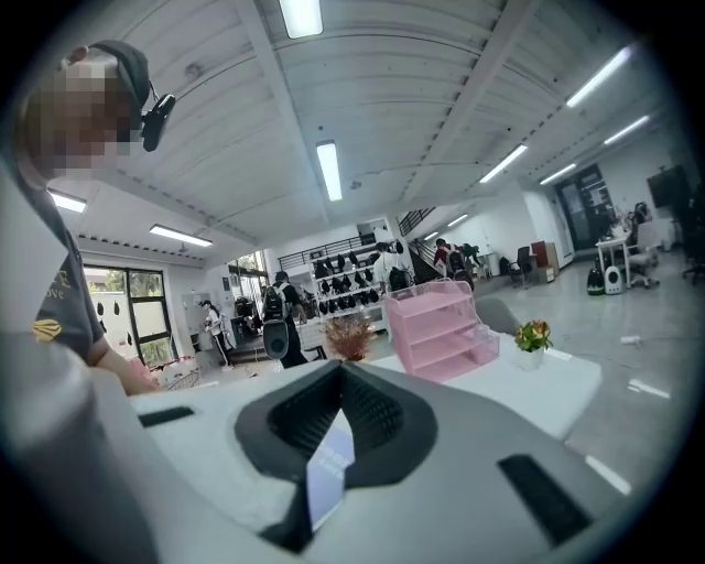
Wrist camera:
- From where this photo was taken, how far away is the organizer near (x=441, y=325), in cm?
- 42.0 cm
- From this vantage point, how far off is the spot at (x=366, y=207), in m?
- 3.779 m
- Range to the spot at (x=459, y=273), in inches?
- 100.5 in
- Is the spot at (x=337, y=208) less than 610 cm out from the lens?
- Yes
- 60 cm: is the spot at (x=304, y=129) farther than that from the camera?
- Yes
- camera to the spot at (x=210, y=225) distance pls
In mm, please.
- 2310 mm
